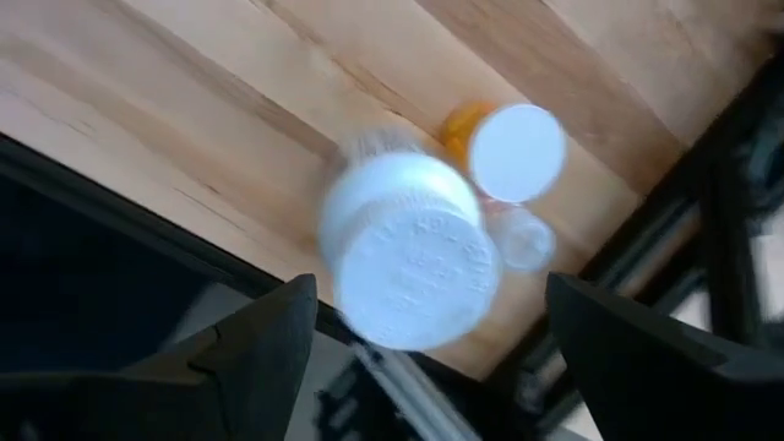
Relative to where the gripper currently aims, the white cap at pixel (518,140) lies 4.2 centimeters right and 2.7 centimeters up.
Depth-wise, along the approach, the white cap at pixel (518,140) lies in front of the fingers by 8.3 centimeters.
